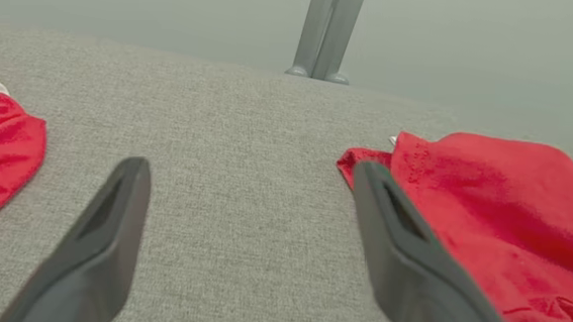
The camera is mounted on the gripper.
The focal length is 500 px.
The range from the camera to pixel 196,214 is 0.248 metres.
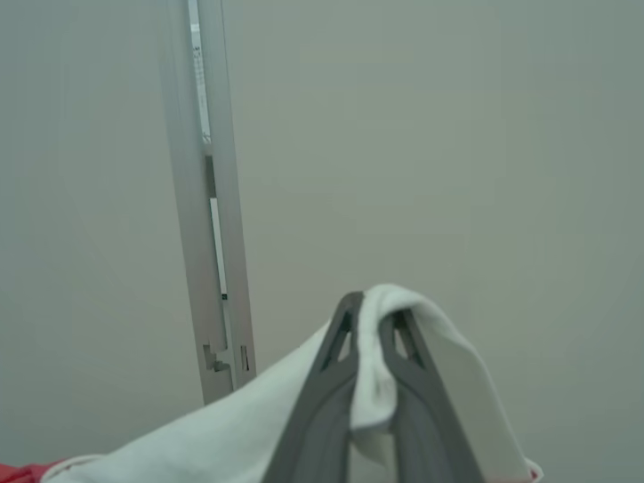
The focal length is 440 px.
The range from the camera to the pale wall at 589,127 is 0.462 metres.
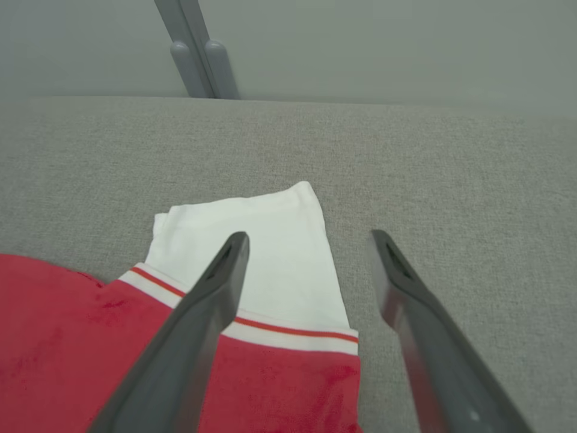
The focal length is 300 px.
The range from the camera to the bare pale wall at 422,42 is 0.503 metres.
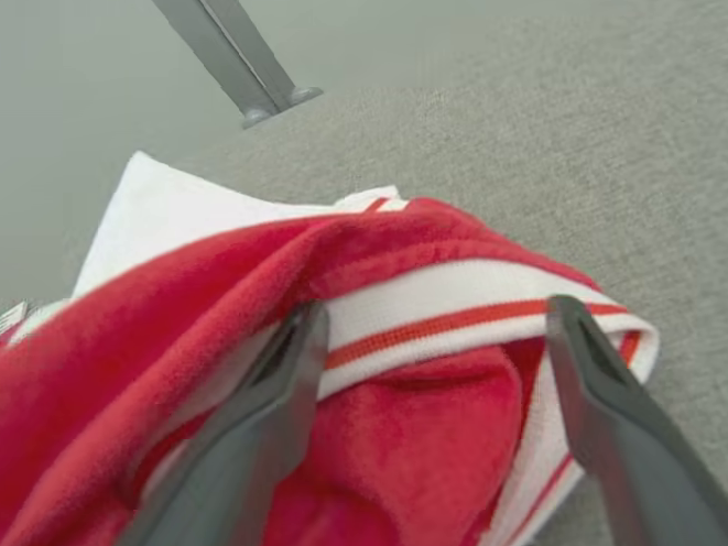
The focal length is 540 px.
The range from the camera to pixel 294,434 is 0.088 metres.
